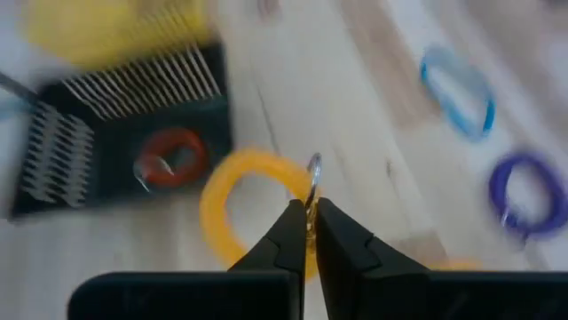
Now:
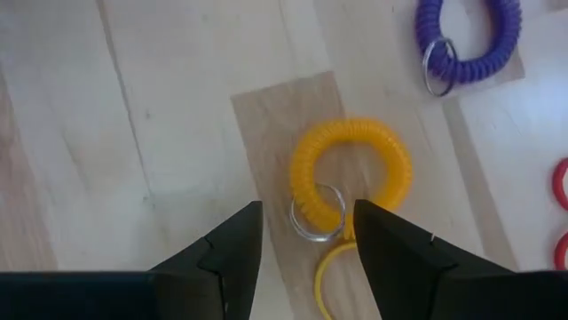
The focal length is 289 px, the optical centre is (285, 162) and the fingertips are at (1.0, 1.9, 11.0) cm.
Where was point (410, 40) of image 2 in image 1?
[484, 201]
